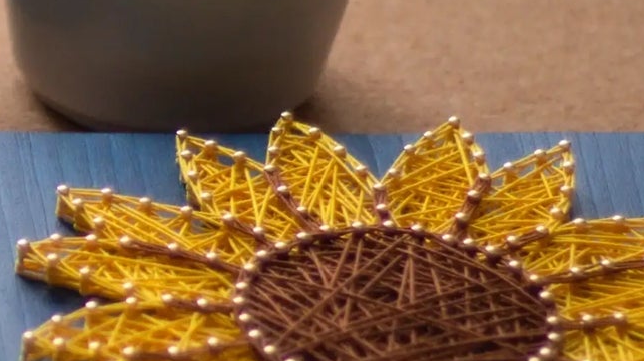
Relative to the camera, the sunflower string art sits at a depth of 68.0 cm.
